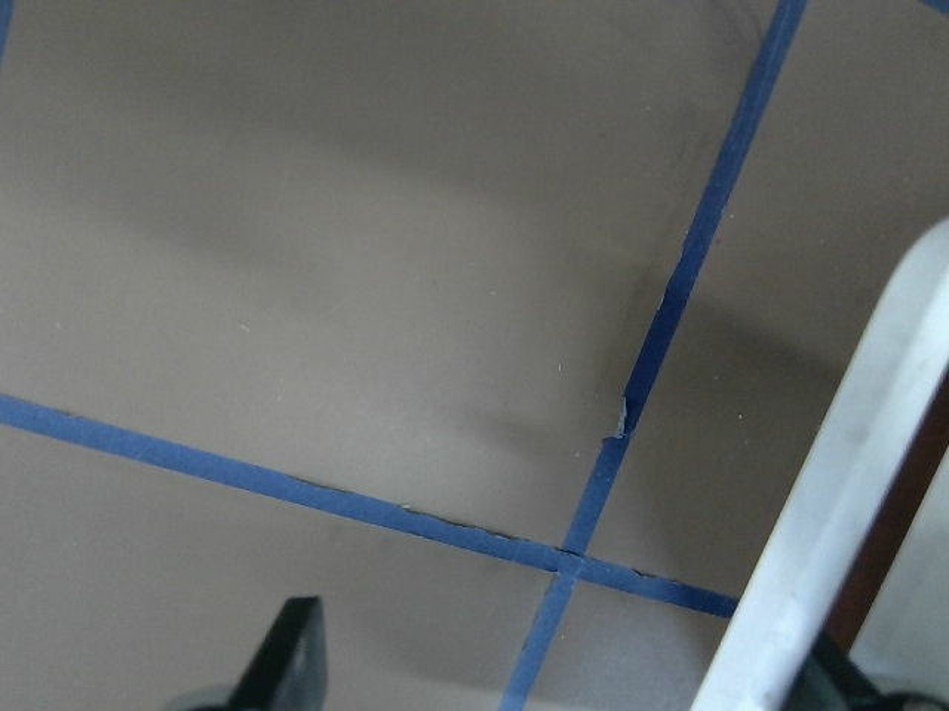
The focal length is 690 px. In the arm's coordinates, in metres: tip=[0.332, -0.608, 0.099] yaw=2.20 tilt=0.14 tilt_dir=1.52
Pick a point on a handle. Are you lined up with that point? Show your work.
Handle: pixel (844, 473)
Going straight down, the gripper lands at: (481, 464)
Offset right in the image ~ 0.065 m
Offset up in the image ~ 0.035 m
Image right, in the arm's axes = (cos(yaw), sin(yaw)) = (cos(2.20), sin(2.20)) = (-0.589, 0.808)
Image up, in the arm's axes = (-sin(yaw), cos(yaw)) = (-0.808, -0.589)
Move = offset right * image right + offset up * image up = 0.065 * (-0.589, 0.808) + 0.035 * (-0.808, -0.589) = (-0.067, 0.032) m
Goal = tip + move = (0.332, -0.608) + (-0.067, 0.032) = (0.265, -0.576) m
Distance to move = sqrt((-0.067)**2 + 0.032**2) = 0.074 m
Lined up (within 0.02 m)? 0.074 >= 0.02, so no
